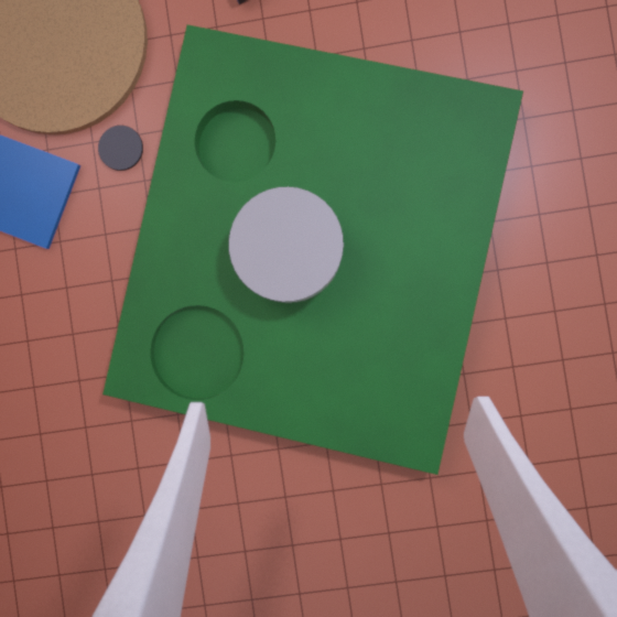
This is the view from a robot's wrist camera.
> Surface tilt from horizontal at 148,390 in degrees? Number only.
0
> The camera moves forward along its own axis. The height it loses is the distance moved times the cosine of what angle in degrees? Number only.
3
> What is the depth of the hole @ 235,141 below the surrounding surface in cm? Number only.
0.8
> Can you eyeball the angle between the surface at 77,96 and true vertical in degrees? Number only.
90
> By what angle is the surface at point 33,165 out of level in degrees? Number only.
0
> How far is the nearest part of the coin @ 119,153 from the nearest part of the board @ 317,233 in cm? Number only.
1.4
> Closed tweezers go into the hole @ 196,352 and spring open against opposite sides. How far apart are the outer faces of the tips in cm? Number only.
4.9
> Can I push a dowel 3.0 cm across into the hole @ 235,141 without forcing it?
Yes
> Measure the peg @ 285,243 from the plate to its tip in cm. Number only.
1.9
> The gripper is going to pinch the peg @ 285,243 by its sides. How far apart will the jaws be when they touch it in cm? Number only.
5.4
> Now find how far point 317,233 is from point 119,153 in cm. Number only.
12.5
